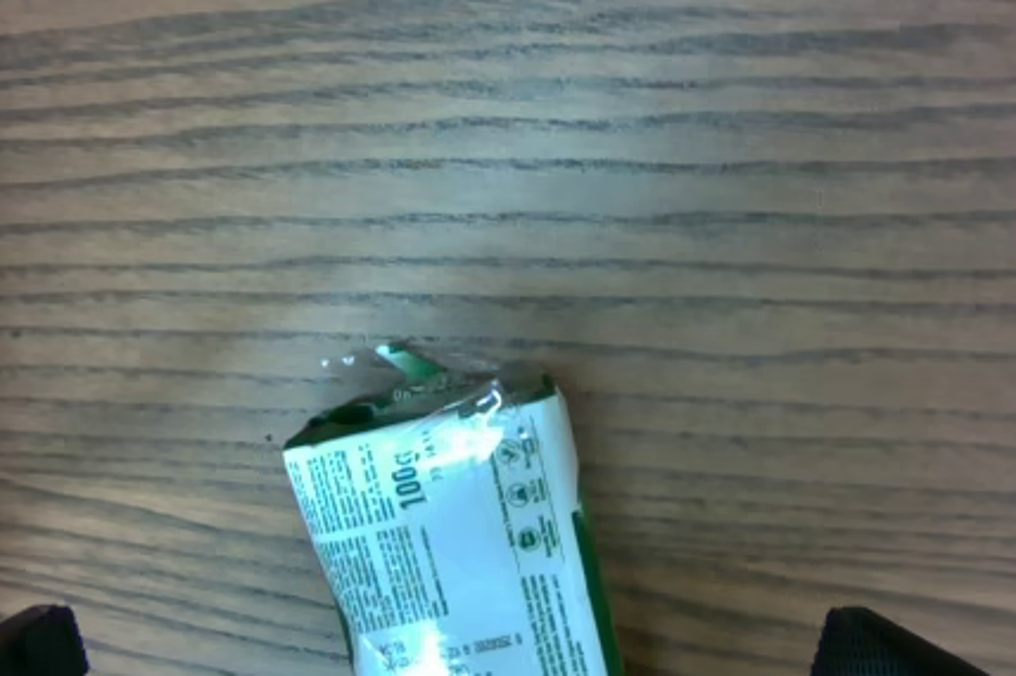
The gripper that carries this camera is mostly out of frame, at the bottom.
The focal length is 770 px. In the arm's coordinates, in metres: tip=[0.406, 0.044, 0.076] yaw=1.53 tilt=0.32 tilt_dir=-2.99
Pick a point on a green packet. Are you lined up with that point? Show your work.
Green packet: at (430, 468)
Spot straight below the gripper: (456, 522)
Gap right in the image: about -0.004 m
Gap up in the image: about 0.010 m
Image right, in the arm's axes = (cos(yaw), sin(yaw)) = (cos(1.53), sin(1.53)) = (0.041, 0.999)
Image up, in the arm's axes = (-sin(yaw), cos(yaw)) = (-0.999, 0.041)
Move = gap right * image right + gap up * image up = -0.004 * (0.041, 0.999) + 0.010 * (-0.999, 0.041) = (-0.010, -0.004) m
New position = tip + move = (0.406, 0.044) + (-0.010, -0.004) = (0.396, 0.040) m
Distance to move = sqrt((-0.010)^2 + (-0.004)^2) = 0.011 m
Lined up (within 0.02 m)? 0.011 < 0.02, so yes
